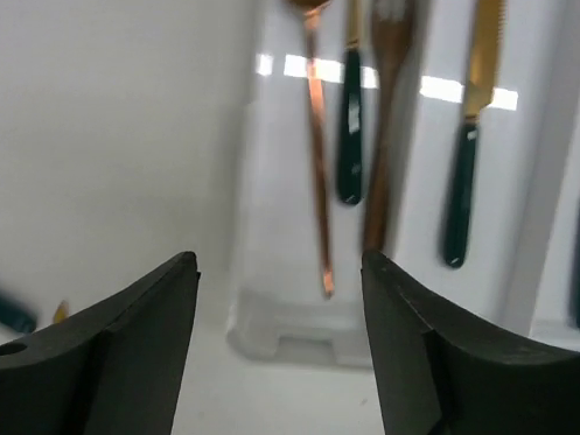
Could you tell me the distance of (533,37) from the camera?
0.770 feet

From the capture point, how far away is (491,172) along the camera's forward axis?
0.252 m

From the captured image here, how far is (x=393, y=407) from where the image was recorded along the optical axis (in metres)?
0.104

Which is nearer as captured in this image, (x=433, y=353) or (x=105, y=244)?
(x=433, y=353)

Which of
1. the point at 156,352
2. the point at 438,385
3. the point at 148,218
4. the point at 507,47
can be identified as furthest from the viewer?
the point at 148,218

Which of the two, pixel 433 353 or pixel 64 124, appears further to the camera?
pixel 64 124

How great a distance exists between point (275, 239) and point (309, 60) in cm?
10.0

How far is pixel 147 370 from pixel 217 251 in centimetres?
17.0

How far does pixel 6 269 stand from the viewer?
27.4cm

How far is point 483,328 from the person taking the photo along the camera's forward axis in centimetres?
8.3

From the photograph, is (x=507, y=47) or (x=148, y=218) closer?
(x=507, y=47)

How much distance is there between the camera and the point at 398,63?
0.235 metres

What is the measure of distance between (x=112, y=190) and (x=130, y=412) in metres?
0.191

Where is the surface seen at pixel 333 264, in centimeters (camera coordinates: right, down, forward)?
(2.5, 2.7, 26.5)

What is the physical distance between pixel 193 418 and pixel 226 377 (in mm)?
37

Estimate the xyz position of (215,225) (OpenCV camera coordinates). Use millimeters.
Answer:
(-43, 5, 266)

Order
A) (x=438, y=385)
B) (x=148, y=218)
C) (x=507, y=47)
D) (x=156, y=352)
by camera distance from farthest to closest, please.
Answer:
(x=148, y=218) → (x=507, y=47) → (x=156, y=352) → (x=438, y=385)

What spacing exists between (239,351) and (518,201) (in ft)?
0.600

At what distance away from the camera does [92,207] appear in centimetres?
26.4

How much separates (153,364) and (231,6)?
0.639 feet

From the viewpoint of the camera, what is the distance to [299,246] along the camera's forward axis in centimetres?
26.3

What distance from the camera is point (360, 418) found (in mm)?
297

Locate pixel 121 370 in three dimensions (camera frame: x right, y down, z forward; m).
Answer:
(-0.031, 0.029, 0.087)
